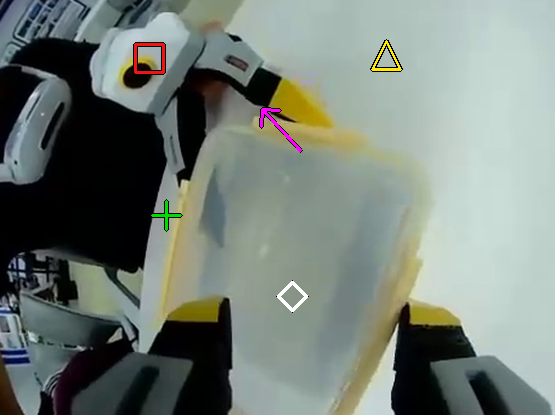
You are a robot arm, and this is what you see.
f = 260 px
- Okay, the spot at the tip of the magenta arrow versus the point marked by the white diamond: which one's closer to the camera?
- the point marked by the white diamond
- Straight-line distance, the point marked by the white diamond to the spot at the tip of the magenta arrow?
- ~174 mm
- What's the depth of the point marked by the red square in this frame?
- ~145 mm
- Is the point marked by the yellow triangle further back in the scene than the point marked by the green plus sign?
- no
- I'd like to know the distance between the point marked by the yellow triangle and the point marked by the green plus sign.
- ~289 mm
